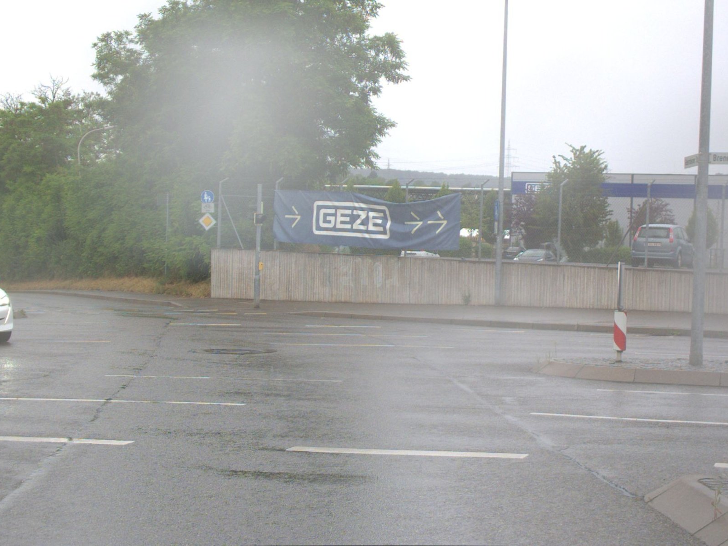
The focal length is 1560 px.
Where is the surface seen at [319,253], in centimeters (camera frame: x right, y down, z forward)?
(-127, -56, 4433)

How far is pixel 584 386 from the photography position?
18.0 m

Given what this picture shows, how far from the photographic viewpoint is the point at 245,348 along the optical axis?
24288mm

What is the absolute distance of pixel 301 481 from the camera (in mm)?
10272

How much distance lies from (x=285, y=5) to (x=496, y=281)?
39.7 feet

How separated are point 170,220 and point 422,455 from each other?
48.9 metres

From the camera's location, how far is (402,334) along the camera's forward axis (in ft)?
95.6

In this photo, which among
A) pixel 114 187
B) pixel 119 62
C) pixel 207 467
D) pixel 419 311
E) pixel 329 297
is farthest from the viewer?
pixel 114 187

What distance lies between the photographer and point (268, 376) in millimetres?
18758

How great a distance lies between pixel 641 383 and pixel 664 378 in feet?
0.92

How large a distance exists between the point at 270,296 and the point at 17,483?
3130 cm

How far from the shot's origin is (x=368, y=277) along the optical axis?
141 ft

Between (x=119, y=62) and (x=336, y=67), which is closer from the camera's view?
(x=336, y=67)

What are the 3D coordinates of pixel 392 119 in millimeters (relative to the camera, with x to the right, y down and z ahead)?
(883, -4765, 48721)

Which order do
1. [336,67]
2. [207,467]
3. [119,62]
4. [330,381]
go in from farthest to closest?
[119,62]
[336,67]
[330,381]
[207,467]

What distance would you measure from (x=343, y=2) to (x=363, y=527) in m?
40.5

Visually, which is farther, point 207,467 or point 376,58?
point 376,58

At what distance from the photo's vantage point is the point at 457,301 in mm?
40909

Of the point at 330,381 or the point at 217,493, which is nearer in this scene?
the point at 217,493

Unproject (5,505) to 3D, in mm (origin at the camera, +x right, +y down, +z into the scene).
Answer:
(-2120, 1367, 9235)

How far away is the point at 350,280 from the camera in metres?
43.5

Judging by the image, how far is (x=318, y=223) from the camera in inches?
1753

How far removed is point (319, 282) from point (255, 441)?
32.0 metres
